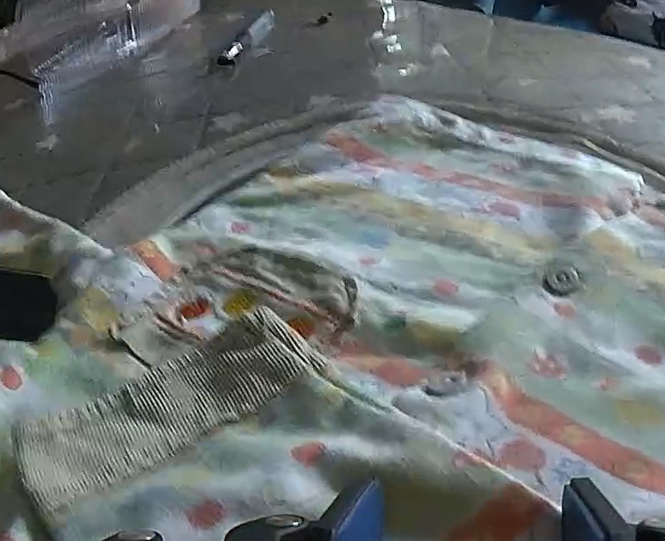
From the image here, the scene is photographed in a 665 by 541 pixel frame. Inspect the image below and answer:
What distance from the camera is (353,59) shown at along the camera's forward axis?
0.481 meters

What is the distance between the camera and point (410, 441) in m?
0.176

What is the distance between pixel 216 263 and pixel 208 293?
0.018 meters

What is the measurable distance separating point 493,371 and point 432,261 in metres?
0.069

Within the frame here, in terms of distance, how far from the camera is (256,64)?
49.1 cm

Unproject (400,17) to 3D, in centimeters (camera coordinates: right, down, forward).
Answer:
(5.3, -22.6, 56.8)

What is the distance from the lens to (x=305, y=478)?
17.2cm

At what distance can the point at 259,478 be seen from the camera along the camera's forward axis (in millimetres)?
176

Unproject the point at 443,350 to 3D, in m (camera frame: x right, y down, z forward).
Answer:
(0.037, 0.027, 0.224)

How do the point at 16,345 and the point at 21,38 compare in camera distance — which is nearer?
the point at 16,345

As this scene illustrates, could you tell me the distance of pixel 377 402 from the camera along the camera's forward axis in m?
0.197

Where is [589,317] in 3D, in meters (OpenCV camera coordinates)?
(0.092, 0.016, 0.229)

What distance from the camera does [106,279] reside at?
0.265 meters

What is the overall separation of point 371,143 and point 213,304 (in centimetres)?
13.8

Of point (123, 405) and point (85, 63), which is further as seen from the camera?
point (85, 63)

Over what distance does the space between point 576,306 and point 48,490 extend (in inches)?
7.55

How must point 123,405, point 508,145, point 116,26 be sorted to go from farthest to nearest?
point 116,26, point 508,145, point 123,405

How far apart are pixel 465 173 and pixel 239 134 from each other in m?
0.140

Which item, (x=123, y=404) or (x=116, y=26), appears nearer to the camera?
(x=123, y=404)

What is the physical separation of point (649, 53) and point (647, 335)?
345 mm

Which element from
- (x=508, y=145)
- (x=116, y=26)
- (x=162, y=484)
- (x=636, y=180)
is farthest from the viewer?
(x=116, y=26)

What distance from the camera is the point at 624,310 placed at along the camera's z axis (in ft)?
0.755

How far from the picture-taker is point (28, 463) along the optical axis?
0.633ft
